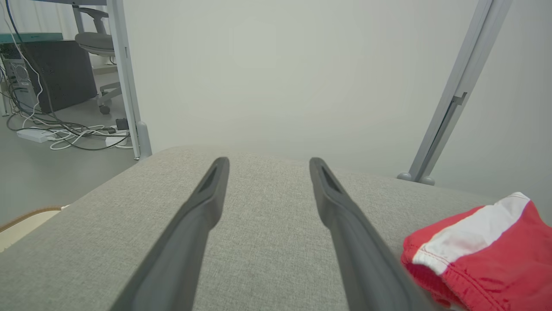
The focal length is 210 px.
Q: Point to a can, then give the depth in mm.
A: I don't see a can.
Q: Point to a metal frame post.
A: (453, 99)
